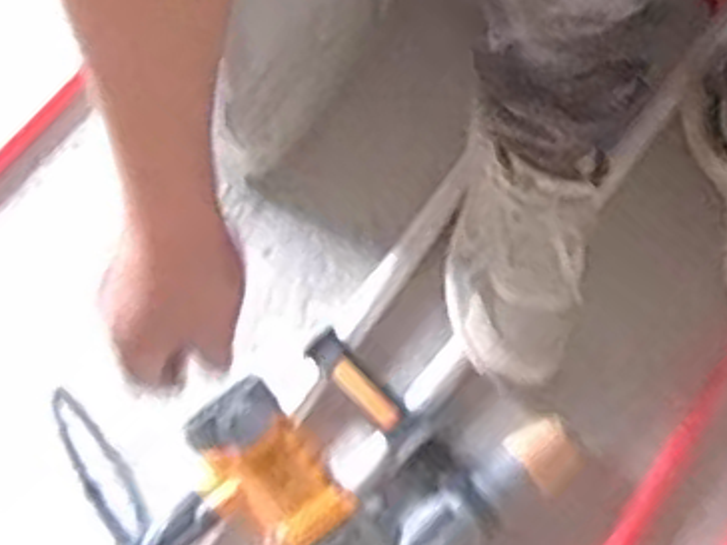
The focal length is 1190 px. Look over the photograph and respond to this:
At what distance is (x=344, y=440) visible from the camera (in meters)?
1.025

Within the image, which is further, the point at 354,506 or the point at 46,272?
the point at 46,272

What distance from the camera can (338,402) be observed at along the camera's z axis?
103.5 centimetres

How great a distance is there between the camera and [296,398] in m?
1.060

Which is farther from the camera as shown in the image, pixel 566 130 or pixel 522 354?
pixel 522 354

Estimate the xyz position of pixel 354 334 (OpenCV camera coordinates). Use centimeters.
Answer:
(-0.8, 5.5, 105.8)

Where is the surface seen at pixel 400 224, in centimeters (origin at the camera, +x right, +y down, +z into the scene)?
(3.4, -4.4, 110.7)

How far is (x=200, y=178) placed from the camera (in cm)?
57.3

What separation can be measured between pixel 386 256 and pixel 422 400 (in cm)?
14.4

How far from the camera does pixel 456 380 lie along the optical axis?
1.038 metres

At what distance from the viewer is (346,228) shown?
3.674ft

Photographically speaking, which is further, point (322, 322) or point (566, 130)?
point (322, 322)

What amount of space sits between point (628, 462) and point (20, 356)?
0.566 metres

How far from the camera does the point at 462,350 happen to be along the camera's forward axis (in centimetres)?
104.1

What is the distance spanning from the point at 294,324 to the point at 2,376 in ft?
0.905

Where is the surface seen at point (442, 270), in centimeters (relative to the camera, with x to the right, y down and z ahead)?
(7.1, -0.2, 107.5)

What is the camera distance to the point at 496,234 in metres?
1.024

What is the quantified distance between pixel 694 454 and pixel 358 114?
17.64 inches

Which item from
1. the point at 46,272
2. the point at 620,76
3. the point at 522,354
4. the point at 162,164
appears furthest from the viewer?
the point at 46,272

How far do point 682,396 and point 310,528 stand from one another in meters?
0.372

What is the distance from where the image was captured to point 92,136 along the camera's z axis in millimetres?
1183

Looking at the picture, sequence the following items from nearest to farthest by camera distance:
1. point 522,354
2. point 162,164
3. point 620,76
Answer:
point 162,164 < point 620,76 < point 522,354

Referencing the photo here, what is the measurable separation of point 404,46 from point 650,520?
1.654 ft
